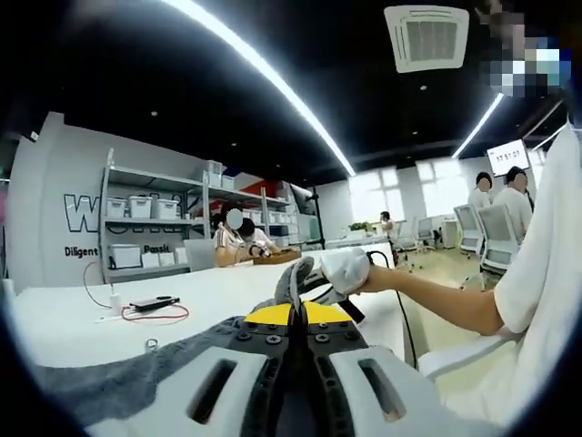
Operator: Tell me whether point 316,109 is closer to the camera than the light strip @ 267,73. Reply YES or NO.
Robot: NO.
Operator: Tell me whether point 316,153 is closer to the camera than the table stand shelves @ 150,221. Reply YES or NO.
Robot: NO.
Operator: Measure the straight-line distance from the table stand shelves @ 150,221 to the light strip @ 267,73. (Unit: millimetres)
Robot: 2048 mm.
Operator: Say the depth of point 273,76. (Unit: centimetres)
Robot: 159.5 cm.
